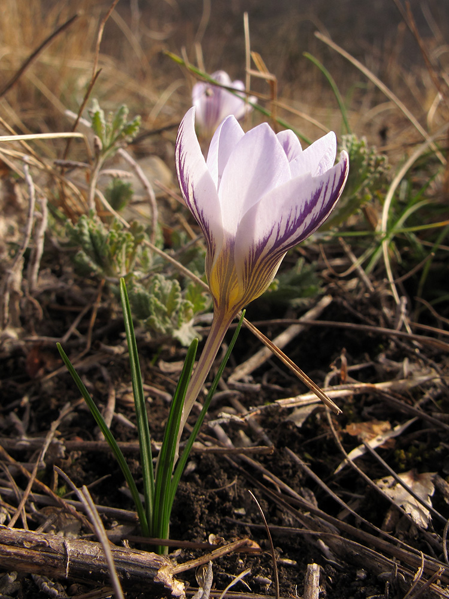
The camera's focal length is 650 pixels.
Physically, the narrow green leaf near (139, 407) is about 69 millimetres in length.
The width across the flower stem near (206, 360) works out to 4 millimetres.
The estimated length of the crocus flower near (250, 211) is 74 millimetres.
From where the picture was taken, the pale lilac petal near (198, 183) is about 155 millimetres away.
